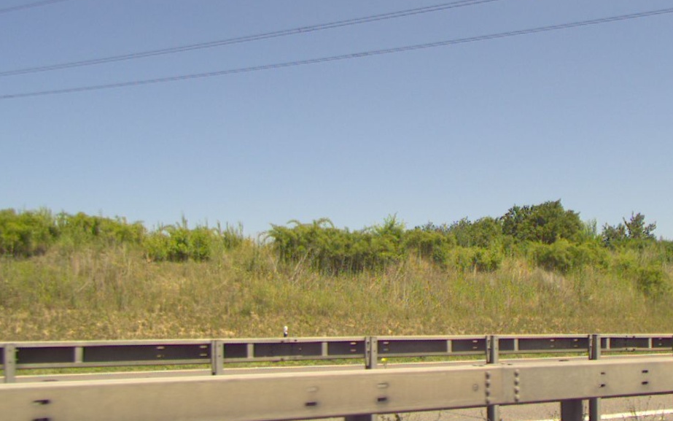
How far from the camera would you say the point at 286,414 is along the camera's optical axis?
2.85 m

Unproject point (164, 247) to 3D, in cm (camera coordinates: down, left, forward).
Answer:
(169, 773, 3336)

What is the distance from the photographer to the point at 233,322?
95.3ft

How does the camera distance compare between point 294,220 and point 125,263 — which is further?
point 294,220

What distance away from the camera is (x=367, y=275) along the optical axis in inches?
1420

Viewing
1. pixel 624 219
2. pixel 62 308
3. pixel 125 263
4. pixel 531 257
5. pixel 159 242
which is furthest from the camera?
pixel 624 219

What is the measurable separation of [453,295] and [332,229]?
23.4ft

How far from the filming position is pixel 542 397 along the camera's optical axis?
3.47 metres

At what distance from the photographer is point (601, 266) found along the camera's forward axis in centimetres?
4581

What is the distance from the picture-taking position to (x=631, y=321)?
3897cm

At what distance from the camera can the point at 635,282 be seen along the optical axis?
146 ft

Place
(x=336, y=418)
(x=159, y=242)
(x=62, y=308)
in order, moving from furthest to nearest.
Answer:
1. (x=159, y=242)
2. (x=62, y=308)
3. (x=336, y=418)

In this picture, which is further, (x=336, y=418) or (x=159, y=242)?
(x=159, y=242)

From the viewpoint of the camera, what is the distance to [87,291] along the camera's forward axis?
92.3ft

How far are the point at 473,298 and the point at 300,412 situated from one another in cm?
3429

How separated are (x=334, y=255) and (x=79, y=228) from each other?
11451 millimetres

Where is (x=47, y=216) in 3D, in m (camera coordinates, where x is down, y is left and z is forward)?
(0.32, 12.21, 31.84)

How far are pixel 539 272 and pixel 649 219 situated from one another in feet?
117

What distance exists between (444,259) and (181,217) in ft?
46.4

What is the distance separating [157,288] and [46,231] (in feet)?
18.0

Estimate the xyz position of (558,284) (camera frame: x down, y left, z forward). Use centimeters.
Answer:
(410, -1293, 4062)

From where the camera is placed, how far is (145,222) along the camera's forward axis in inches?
1344

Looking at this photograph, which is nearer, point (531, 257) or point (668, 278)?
point (531, 257)
